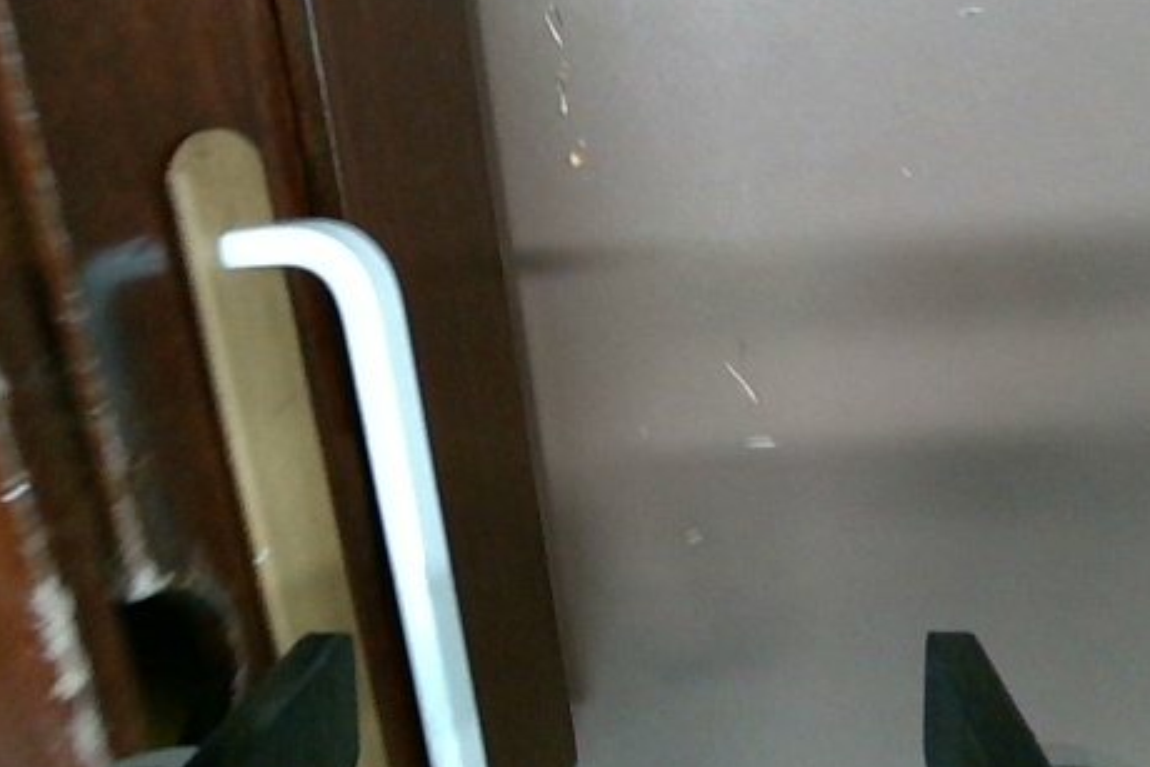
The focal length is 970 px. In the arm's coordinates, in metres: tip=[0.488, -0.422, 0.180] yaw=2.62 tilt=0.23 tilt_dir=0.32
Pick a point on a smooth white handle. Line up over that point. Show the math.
Smooth white handle: at (396, 505)
Spot straight below the gripper: (757, 323)
Error right in the image ≈ -0.063 m
Error up in the image ≈ 0.004 m
Image right, in the arm's axes = (cos(yaw), sin(yaw)) = (cos(2.62), sin(2.62)) = (-0.867, 0.498)
Image up, in the arm's axes = (-sin(yaw), cos(yaw)) = (-0.498, -0.867)
Move = error right × image right + error up × image up = -0.063 × (-0.867, 0.498) + 0.004 × (-0.498, -0.867) = (0.053, -0.035) m
Goal = tip + move = (0.488, -0.422) + (0.053, -0.035) = (0.541, -0.457) m
Distance to move = √(0.053² + (-0.035)²) = 0.064 m
Lined up already (within 0.02 m)? 0.064 ≥ 0.02, so no
